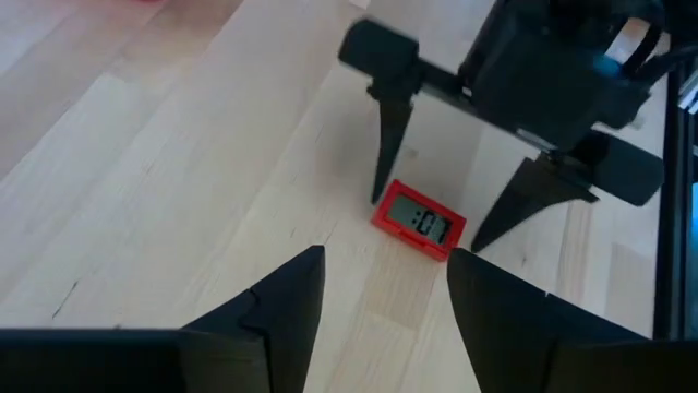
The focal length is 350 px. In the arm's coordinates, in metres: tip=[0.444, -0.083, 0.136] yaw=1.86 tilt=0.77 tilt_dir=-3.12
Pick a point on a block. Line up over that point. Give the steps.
Block: pixel (418, 221)
Going straight down, the gripper lands at: (317, 305)
Gap right in the image: about 0.070 m
Gap up in the image: about 0.059 m
Image right, in the arm's axes = (cos(yaw), sin(yaw)) = (cos(1.86), sin(1.86)) = (-0.285, 0.958)
Image up, in the arm's axes = (-sin(yaw), cos(yaw)) = (-0.958, -0.285)
Move = gap right * image right + gap up * image up = 0.070 * (-0.285, 0.958) + 0.059 * (-0.958, -0.285) = (-0.076, 0.050) m
New position = tip + move = (0.444, -0.083) + (-0.076, 0.050) = (0.368, -0.033) m
Distance to move = sqrt((-0.076)^2 + 0.050^2) = 0.091 m
Lined up already (within 0.02 m)? 0.091 >= 0.02, so no
